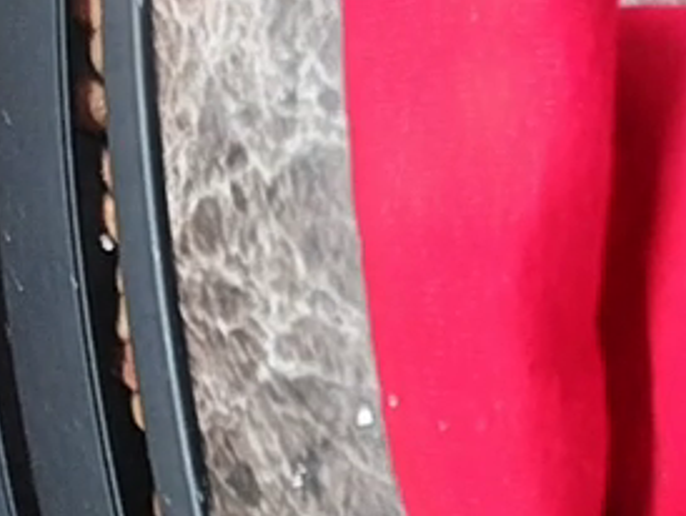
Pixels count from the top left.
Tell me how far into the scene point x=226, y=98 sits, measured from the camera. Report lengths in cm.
Roughly 11.6cm.

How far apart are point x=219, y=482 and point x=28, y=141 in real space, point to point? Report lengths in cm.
About 6.4cm, straight-line.

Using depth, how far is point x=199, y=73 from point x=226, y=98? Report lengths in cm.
I get 0.7cm.

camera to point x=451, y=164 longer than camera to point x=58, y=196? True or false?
false

